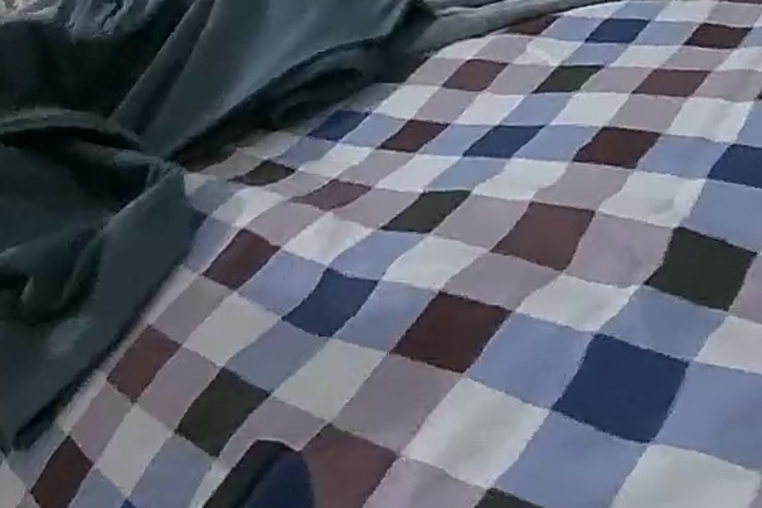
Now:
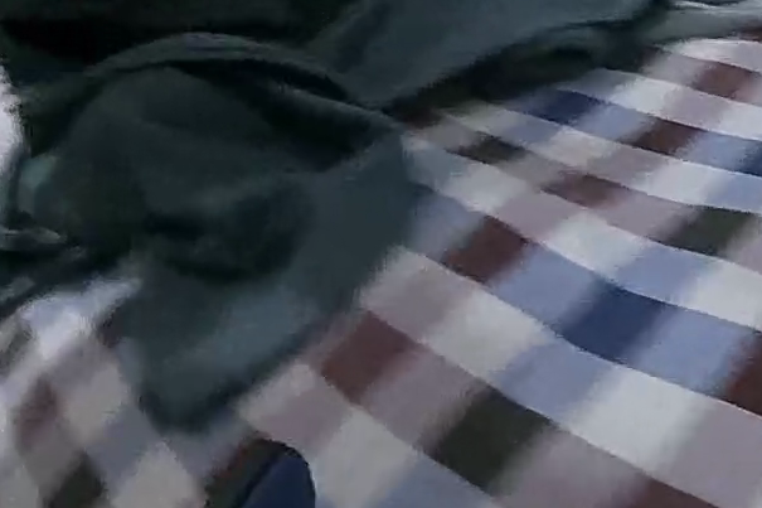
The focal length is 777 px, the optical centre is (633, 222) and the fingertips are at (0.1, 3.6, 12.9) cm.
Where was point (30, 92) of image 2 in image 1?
out of view
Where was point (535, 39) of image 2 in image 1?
[302, 67]
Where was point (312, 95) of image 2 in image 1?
[108, 149]
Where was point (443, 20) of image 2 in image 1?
[229, 63]
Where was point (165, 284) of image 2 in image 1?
[5, 332]
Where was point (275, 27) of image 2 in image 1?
[88, 93]
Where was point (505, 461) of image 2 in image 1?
[237, 433]
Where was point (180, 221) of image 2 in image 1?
[12, 276]
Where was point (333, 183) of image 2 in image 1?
[125, 223]
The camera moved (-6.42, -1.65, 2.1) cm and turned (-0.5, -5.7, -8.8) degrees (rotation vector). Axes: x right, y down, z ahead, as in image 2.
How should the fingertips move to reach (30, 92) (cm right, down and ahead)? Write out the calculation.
In image 1: out of view, so can't triangulate
Estimated depth ≈ 22.9 cm
Right of the camera ≈ -23.2 cm
Down from the camera ≈ -5.0 cm
From the fingertips = (right, down, depth) - fingertips = (-23.2, -5.0, 22.9) - (0.1, 3.6, 12.9) = (-23.3, -8.6, 10.0) cm
Would closing now pinch that exact spot? no
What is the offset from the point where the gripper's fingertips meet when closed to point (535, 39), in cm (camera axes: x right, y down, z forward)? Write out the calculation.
In image 1: (302, 67)
Lens distortion: too large to triangulate
Estimated depth ≈ 32.3 cm
Right of the camera ≈ -4.2 cm
Down from the camera ≈ -7.8 cm
From the fingertips = (right, down, depth) - fingertips = (-4.2, -7.8, 32.3) - (0.1, 3.6, 12.9) = (-4.3, -11.4, 19.4) cm
Would closing now pinch that exact spot? no
